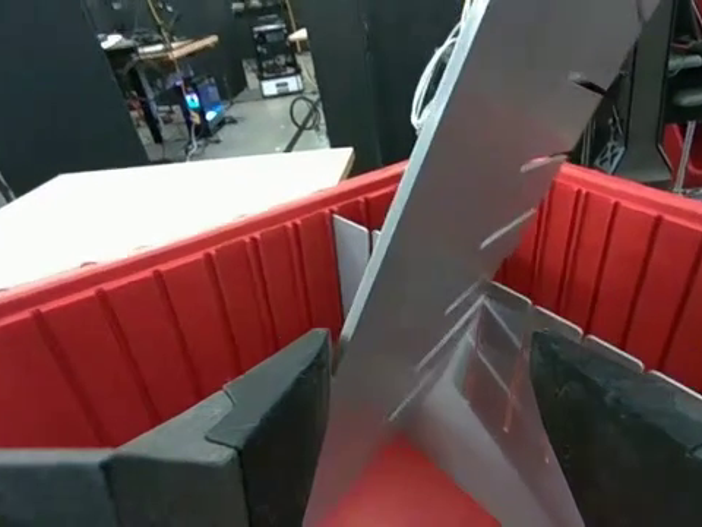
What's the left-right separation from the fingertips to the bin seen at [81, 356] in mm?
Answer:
193 millimetres to the left.
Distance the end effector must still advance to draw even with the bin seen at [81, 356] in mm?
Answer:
146 millimetres.
